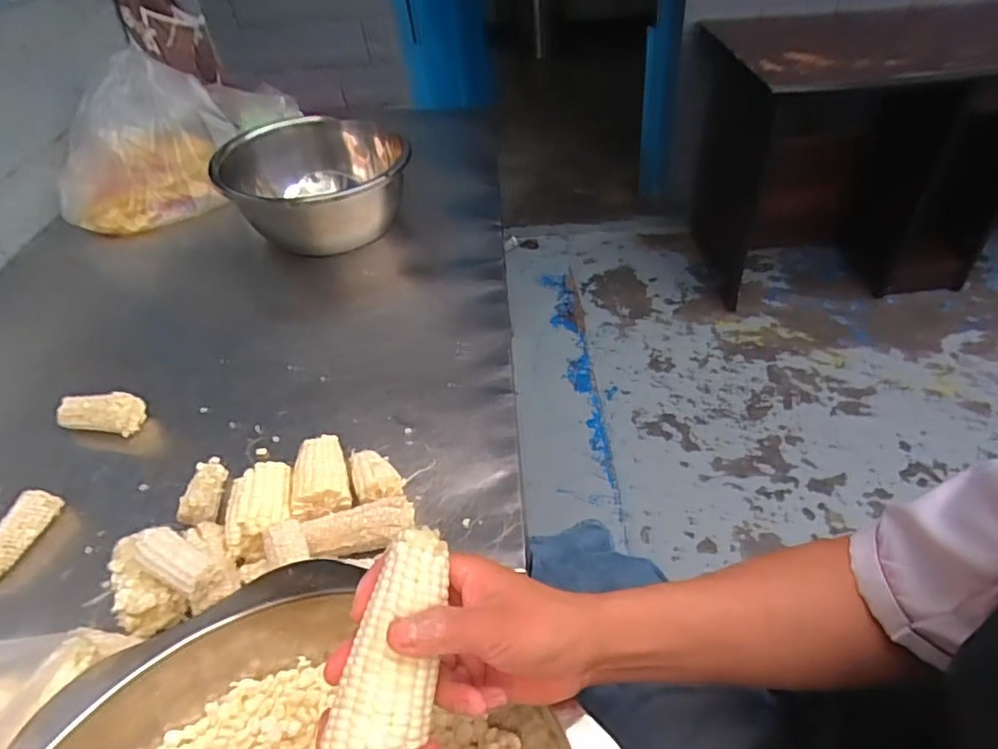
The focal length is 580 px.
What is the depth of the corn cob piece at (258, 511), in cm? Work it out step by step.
Edge pixels: (260, 461), (256, 561)
True span ≈ 9.7 cm
Apparent span = √((260 − 256)² + (561 − 461)²) = 100 px
Distance = focal length × true span / apparent span = 580 × 9.7 / 100 = 56.3 cm
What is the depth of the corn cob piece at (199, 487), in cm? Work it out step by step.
Edge pixels: (213, 456), (194, 525)
True span ≈ 7.5 cm
Apparent span = √((213 − 194)² + (525 − 456)²) = 72 px
Distance = focal length × true span / apparent span = 580 × 7.5 / 72 = 60.4 cm
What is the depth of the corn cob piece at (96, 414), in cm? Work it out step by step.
Edge pixels: (57, 406), (147, 419)
True span ≈ 10.6 cm
Apparent span = √((147 − 57)² + (419 − 406)²) = 91 px
Distance = focal length × true span / apparent span = 580 × 10.6 / 91 = 67.6 cm
